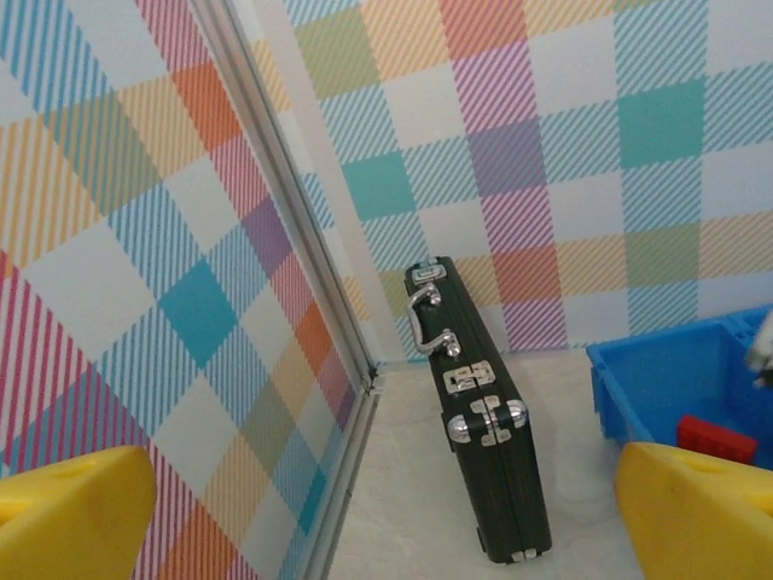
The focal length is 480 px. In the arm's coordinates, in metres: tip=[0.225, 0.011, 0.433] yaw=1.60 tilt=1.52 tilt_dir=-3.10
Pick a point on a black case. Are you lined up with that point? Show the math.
Black case: at (487, 425)
Where the gripper would land if lowered vertically: below the picture
Error right in the picture ≈ 0.027 m
Error up in the picture ≈ 0.206 m
Picture right, in the arm's axes = (cos(yaw), sin(yaw)) = (cos(1.60), sin(1.60)) = (-0.029, 1.000)
Picture up, in the arm's axes = (-sin(yaw), cos(yaw)) = (-1.000, -0.029)
Move = error right × picture right + error up × picture up = 0.027 × (-0.029, 1.000) + 0.206 × (-1.000, -0.029) = (-0.207, 0.021) m
Goal = tip + move = (0.225, 0.011) + (-0.207, 0.021) = (0.018, 0.032) m
Length of the move = √((-0.207)² + 0.021²) = 0.208 m
Lined up (within 0.02 m)? 0.208 ≥ 0.02, so no
